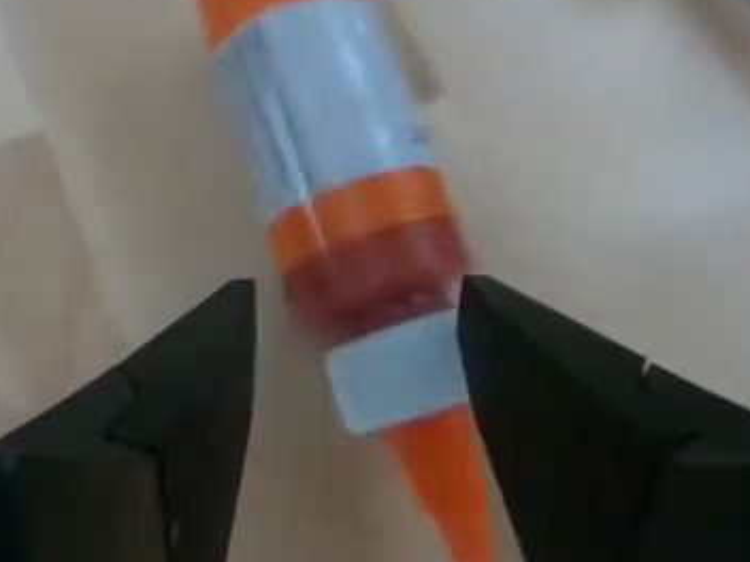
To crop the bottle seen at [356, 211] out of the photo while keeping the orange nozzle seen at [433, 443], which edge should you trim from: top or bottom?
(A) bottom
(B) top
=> (B) top
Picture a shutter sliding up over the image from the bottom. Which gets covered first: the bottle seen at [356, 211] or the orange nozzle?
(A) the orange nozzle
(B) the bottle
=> (A) the orange nozzle
